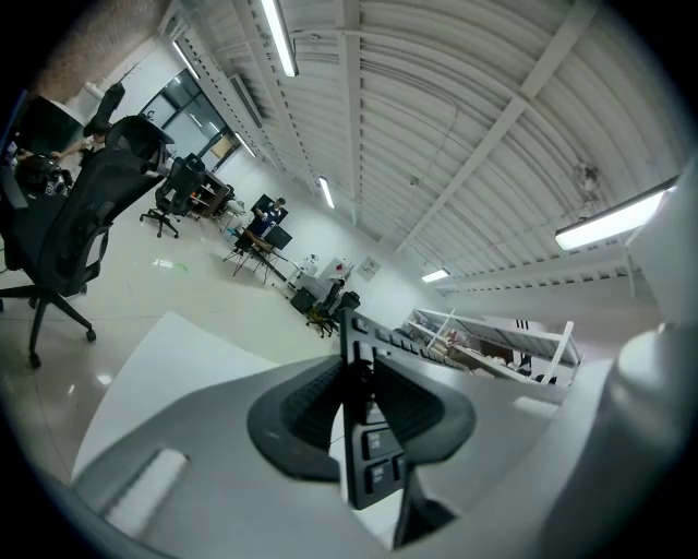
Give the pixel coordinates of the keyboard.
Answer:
(369, 443)

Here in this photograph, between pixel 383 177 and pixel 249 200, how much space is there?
14.747ft

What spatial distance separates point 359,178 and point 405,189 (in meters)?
1.036

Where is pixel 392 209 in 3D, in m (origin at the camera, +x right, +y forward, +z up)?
(0.783, 3.181, 1.413)

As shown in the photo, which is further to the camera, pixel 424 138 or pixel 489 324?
pixel 489 324

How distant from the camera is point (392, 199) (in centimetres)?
289.6

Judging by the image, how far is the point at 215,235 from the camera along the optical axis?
3264 millimetres

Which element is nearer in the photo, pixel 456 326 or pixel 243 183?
pixel 456 326

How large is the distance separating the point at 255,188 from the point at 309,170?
2.171 meters

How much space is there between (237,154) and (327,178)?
427.7 centimetres

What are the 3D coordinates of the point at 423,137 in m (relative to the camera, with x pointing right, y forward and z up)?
(0.770, 1.412, 1.557)

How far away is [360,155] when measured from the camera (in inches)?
93.23

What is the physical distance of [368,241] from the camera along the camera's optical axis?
4.755 m

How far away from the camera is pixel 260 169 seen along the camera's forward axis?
4793 mm

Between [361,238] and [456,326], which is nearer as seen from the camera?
[456,326]

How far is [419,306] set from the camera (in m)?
4.595

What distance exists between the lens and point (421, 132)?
54.40 inches

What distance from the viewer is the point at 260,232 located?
298.5cm
